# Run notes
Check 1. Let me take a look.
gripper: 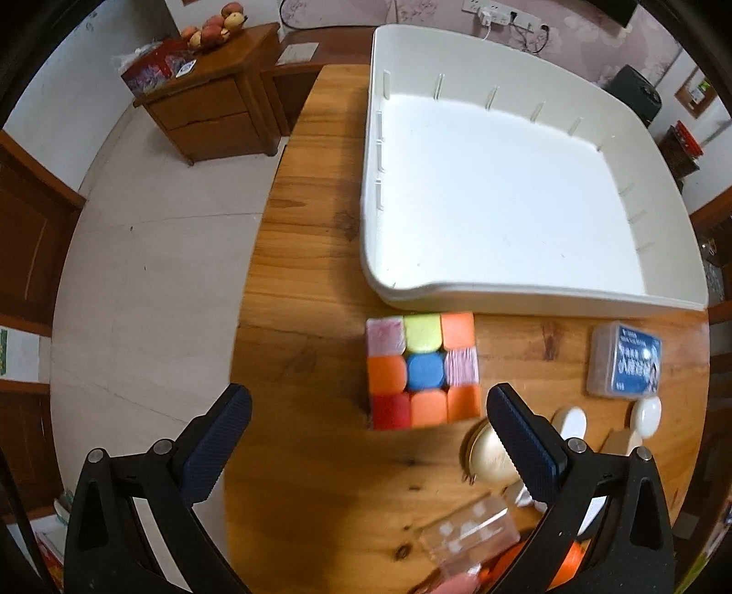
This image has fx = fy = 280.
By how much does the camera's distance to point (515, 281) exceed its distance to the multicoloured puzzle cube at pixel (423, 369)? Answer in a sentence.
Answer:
Depth difference is 0.069m.
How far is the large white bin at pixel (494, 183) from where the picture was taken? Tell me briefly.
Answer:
Estimated at 0.232m.
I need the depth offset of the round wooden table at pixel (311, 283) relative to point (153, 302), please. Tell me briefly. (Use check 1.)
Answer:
-0.675m, approximately.
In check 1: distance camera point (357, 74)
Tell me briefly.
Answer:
Depth: 0.267m.
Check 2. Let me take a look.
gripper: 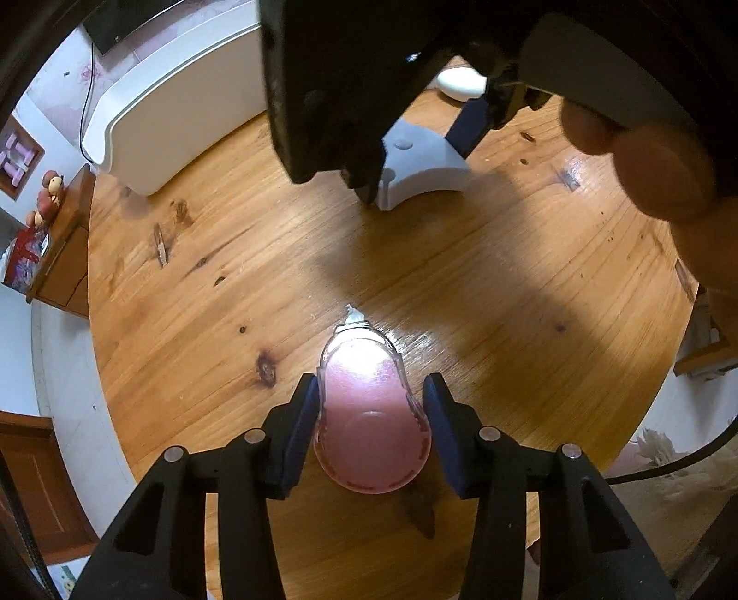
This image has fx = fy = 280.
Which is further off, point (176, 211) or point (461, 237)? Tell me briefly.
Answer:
Point (176, 211), I'd say.
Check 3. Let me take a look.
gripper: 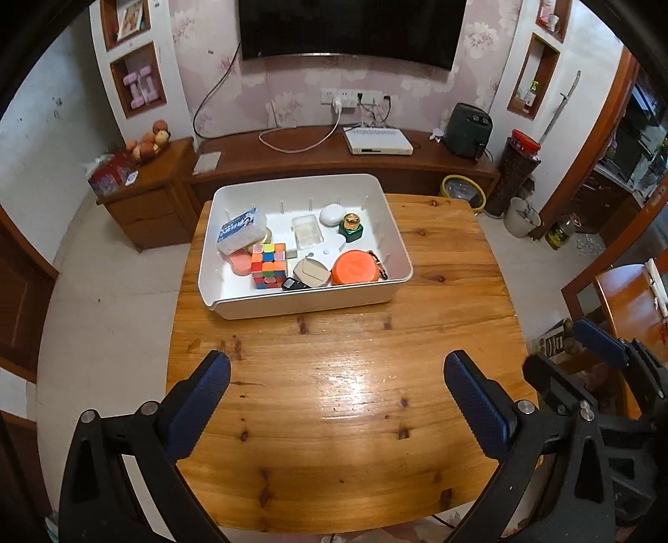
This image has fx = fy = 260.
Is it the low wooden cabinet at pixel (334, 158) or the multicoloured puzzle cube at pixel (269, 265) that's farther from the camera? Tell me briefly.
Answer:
The low wooden cabinet.
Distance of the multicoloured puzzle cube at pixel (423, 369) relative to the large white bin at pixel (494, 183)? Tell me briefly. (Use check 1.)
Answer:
~0.198m
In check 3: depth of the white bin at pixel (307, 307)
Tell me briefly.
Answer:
Around 0.379m.
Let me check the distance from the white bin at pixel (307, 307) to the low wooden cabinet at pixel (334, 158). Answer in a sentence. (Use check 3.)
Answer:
The distance is about 0.937m.
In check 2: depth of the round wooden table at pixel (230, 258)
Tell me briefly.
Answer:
0.158m or so.
